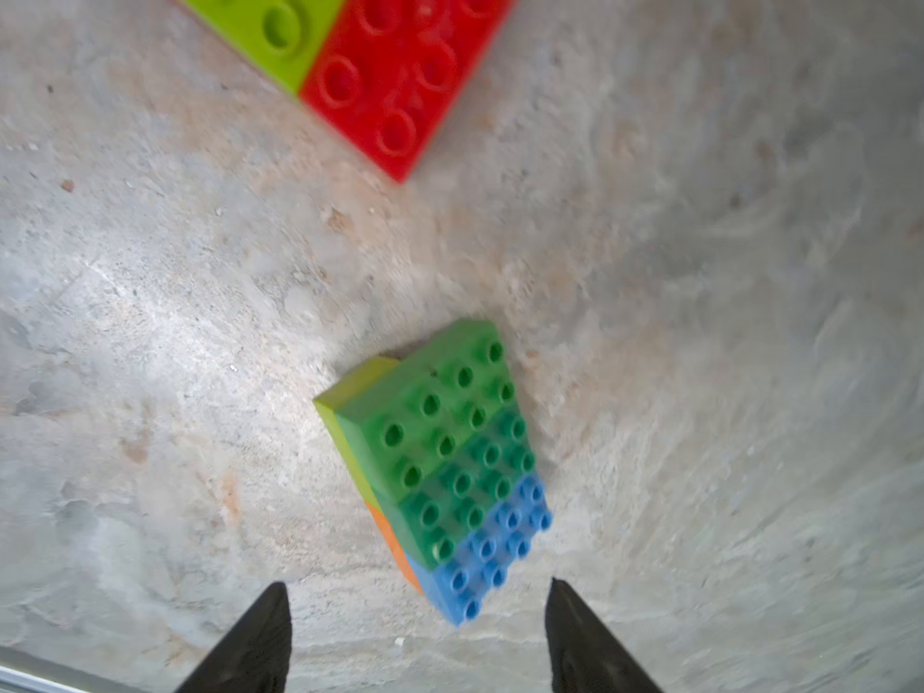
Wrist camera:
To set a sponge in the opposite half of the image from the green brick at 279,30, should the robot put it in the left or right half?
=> right
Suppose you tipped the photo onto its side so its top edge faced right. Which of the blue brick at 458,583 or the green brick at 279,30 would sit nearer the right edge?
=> the green brick
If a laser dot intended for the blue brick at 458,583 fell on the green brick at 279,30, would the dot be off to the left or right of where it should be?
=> left
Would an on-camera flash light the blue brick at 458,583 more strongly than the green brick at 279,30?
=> no
